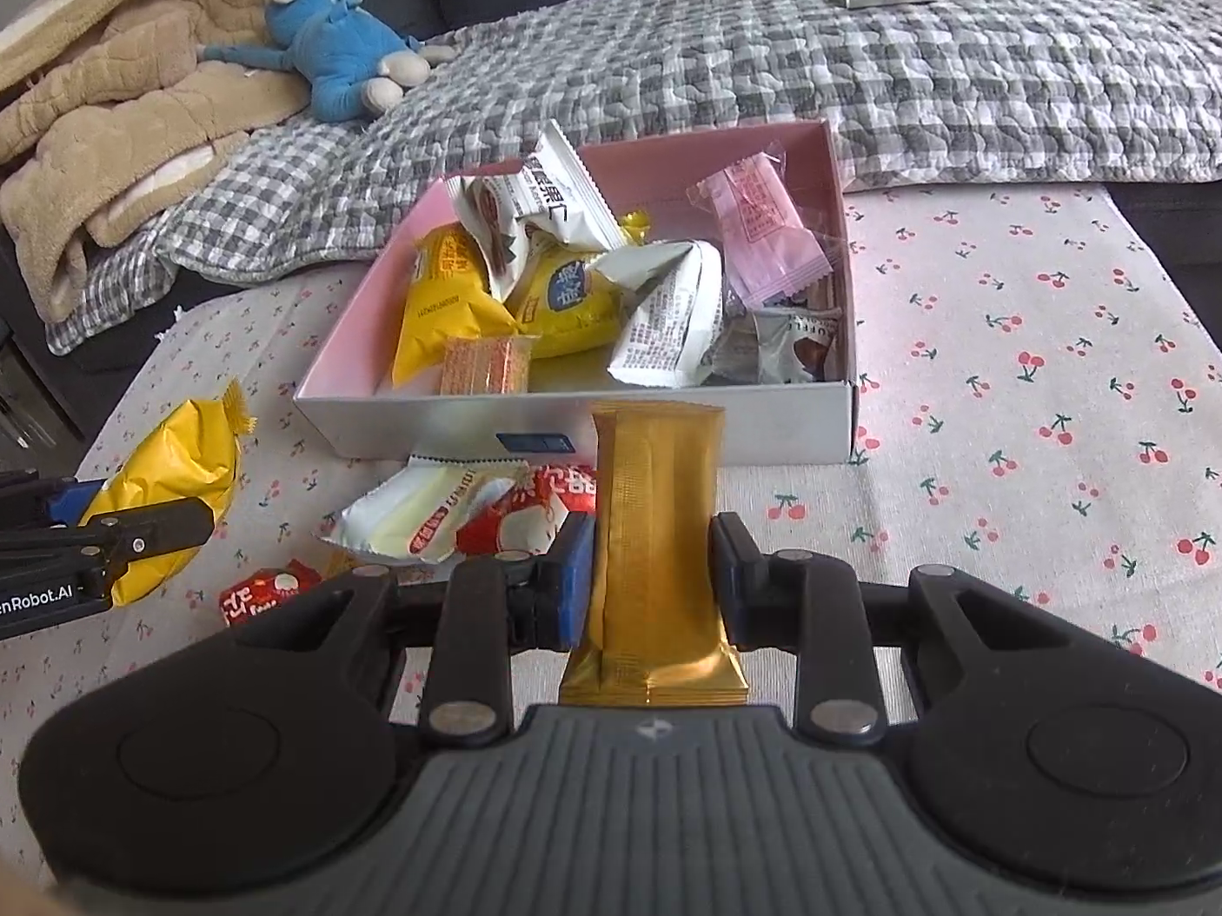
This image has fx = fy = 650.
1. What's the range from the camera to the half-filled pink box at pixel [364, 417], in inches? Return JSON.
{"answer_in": 10.8}
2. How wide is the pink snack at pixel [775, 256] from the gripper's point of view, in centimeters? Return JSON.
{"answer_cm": 3.5}
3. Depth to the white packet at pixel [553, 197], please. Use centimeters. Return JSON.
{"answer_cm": 29.7}
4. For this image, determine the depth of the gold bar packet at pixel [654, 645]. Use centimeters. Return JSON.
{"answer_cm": 11.4}
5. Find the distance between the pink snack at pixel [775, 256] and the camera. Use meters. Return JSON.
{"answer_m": 0.256}
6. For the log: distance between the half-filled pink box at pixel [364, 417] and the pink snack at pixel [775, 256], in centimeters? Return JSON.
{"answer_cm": 19.3}
